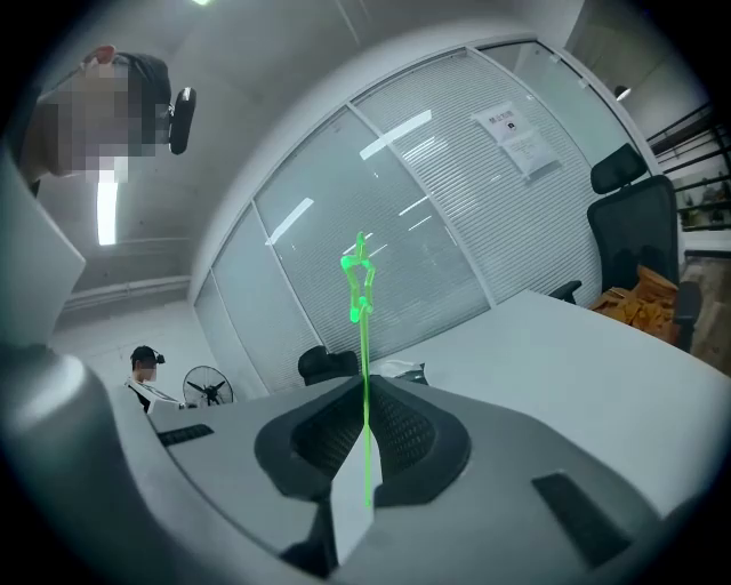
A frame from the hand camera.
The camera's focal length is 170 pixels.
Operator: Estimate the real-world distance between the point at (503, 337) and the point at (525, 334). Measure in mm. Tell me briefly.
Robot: About 86 mm.
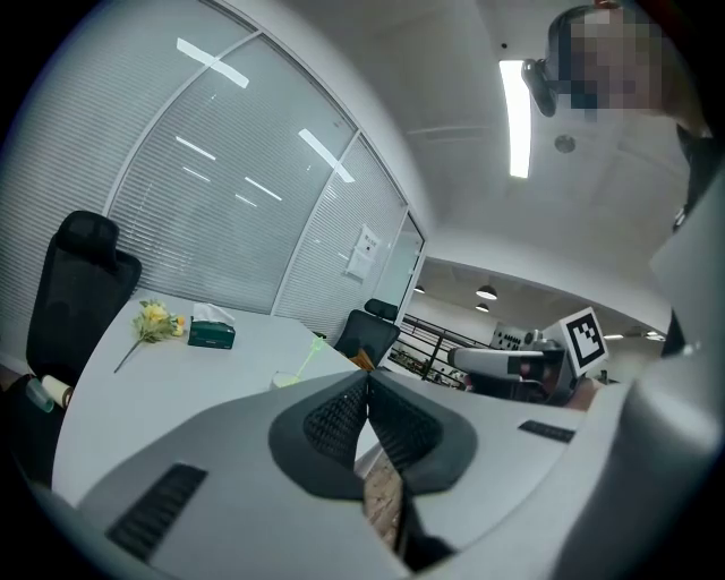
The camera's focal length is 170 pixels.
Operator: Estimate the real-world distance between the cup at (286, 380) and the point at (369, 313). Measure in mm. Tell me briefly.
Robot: About 1391 mm.
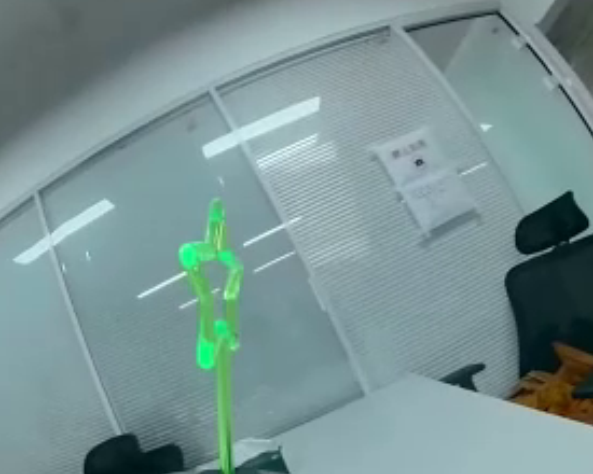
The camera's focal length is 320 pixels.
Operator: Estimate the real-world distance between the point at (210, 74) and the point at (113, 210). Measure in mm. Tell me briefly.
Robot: About 909 mm.
